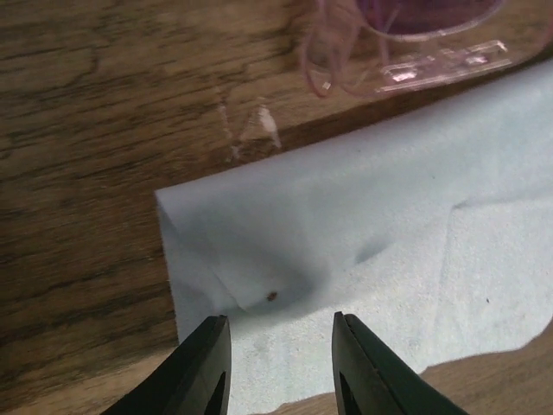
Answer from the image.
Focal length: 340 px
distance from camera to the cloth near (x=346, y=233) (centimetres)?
approximately 10.0 cm

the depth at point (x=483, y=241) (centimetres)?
approximately 11.4 cm

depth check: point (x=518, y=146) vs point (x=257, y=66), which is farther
point (x=518, y=146)

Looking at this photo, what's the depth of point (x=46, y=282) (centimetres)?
approximately 8.5 cm

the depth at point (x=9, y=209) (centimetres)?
approximately 7.8 cm

